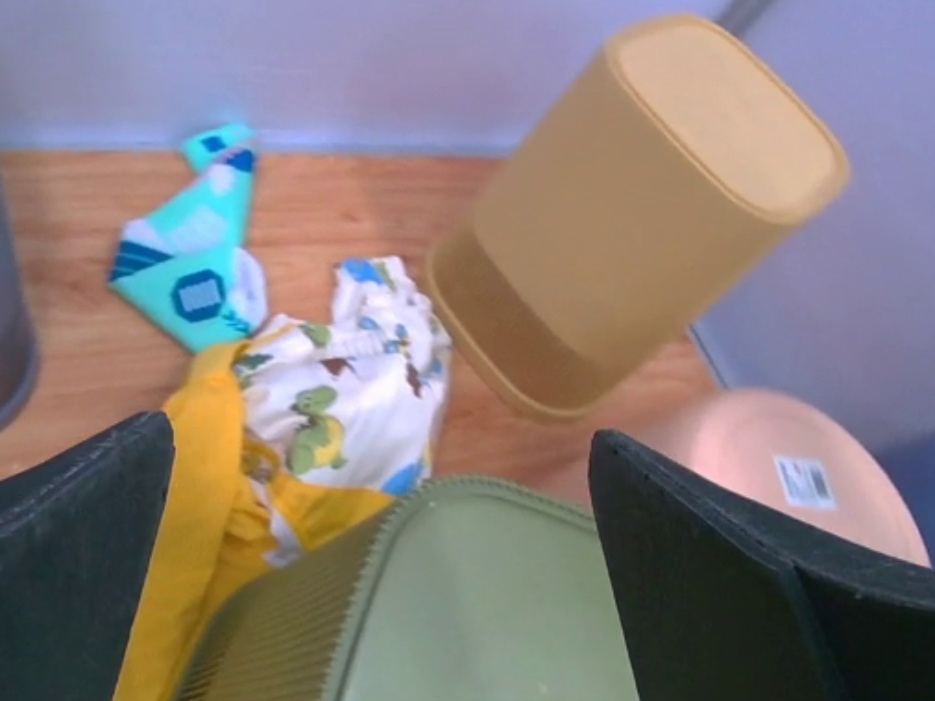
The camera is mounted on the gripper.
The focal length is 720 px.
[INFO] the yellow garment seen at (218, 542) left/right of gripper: left
